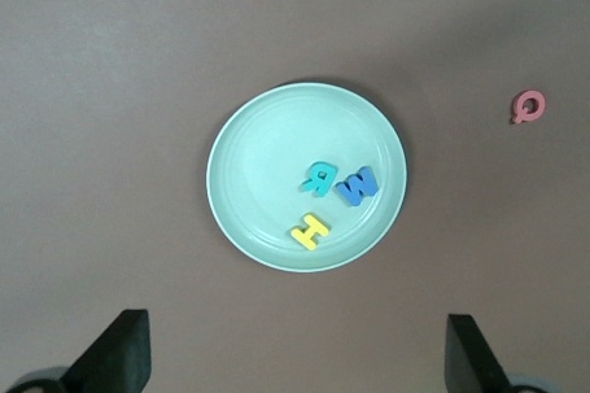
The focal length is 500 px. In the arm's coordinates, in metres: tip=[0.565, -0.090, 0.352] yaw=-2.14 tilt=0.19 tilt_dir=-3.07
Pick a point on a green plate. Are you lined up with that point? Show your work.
Green plate: pixel (296, 125)
Where the gripper would land: (280, 129)
Offset right in the image ≈ 0.016 m
Offset up in the image ≈ 0.004 m
Image right, in the arm's axes = (cos(yaw), sin(yaw)) = (cos(-2.14), sin(-2.14)) = (-0.539, -0.842)
Image up, in the arm's axes = (-sin(yaw), cos(yaw)) = (0.842, -0.539)
Move = offset right × image right + offset up × image up = 0.016 × (-0.539, -0.842) + 0.004 × (0.842, -0.539) = (-0.005, -0.016) m
New position = tip + move = (0.565, -0.090) + (-0.005, -0.016) = (0.560, -0.106) m
Distance to move = √((-0.005)² + (-0.016)²) = 0.017 m
Lined up (within 0.02 m)? 0.017 < 0.02, so yes
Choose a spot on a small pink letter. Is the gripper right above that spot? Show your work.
Small pink letter: pixel (524, 114)
Where the gripper would land: (280, 129)
Offset right in the image ≈ 0.258 m
Offset up in the image ≈ 0.006 m
Image right, in the arm's axes = (cos(yaw), sin(yaw)) = (cos(-2.14), sin(-2.14)) = (-0.539, -0.842)
Image up, in the arm's axes = (-sin(yaw), cos(yaw)) = (0.842, -0.539)
Move = offset right × image right + offset up × image up = 0.258 × (-0.539, -0.842) + 0.006 × (0.842, -0.539) = (-0.134, -0.220) m
New position = tip + move = (0.565, -0.090) + (-0.134, -0.220) = (0.431, -0.310) m
Distance to move = √((-0.134)² + (-0.220)²) = 0.258 m
Lined up (within 0.02 m)? 0.258 ≥ 0.02, so no
